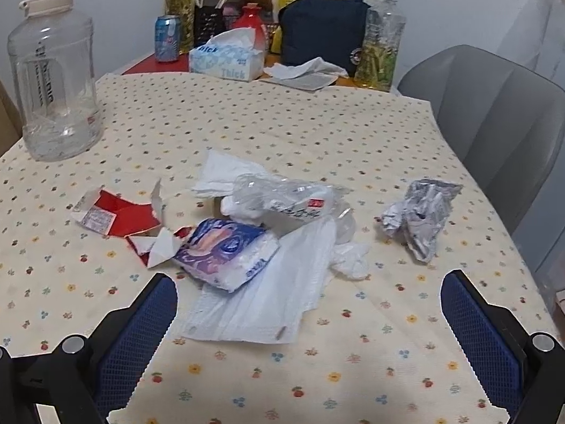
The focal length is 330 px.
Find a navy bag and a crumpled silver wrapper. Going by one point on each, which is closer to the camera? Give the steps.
Navy bag: pixel (324, 27), depth ≈ 70.3 cm
Crumpled silver wrapper: pixel (418, 215), depth ≈ 27.9 cm
Comparison: 27.9 < 70.3
Closer: crumpled silver wrapper
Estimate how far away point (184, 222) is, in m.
0.286
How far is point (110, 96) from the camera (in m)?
0.507
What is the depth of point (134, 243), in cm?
25.1
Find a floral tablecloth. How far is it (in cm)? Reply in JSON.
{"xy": [254, 419], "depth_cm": 15.5}
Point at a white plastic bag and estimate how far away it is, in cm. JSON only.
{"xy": [265, 295], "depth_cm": 19.5}
